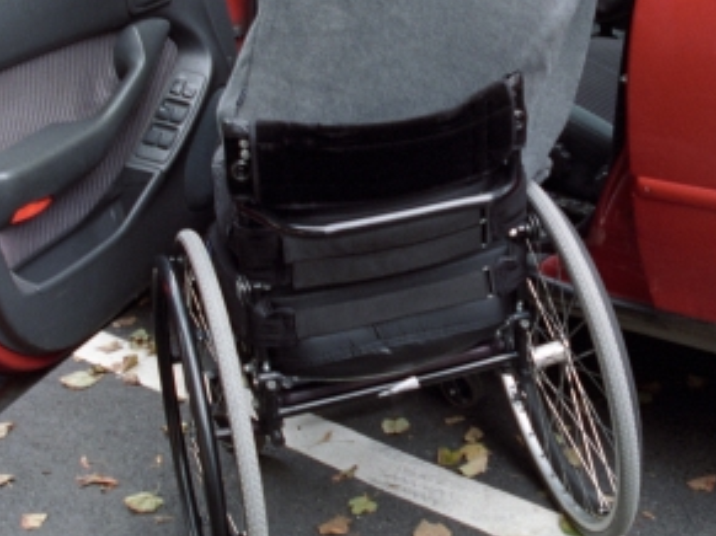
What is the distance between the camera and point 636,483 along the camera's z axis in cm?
239

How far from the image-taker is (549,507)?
2850 millimetres

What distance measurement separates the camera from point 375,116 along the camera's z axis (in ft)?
7.27

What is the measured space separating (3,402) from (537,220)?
43.9 inches

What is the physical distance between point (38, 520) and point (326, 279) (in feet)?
3.87

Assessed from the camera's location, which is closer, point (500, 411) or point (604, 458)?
point (604, 458)

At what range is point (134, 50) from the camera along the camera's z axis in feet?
9.01

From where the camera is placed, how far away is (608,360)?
2.30 metres

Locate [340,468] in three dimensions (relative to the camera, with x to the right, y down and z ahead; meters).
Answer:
(-0.04, 0.48, 3.10)

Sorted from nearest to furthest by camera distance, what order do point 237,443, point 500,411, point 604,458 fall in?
point 237,443 < point 604,458 < point 500,411

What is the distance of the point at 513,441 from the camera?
10.2 ft

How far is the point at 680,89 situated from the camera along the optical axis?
7.53 feet

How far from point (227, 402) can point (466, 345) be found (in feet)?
1.51

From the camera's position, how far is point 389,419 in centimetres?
328

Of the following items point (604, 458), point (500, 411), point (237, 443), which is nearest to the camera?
point (237, 443)

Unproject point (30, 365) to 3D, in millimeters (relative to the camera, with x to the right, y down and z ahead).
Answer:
(-645, 189, 2595)

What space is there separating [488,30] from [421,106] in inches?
7.1

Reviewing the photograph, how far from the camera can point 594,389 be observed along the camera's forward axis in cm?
269

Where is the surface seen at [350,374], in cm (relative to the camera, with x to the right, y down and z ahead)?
(-1, 19, 231)

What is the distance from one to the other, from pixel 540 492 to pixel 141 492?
3.08 ft

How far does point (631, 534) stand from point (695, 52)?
3.56ft

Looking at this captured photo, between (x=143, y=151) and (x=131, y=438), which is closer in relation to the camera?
(x=143, y=151)

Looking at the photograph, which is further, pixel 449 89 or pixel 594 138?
pixel 594 138
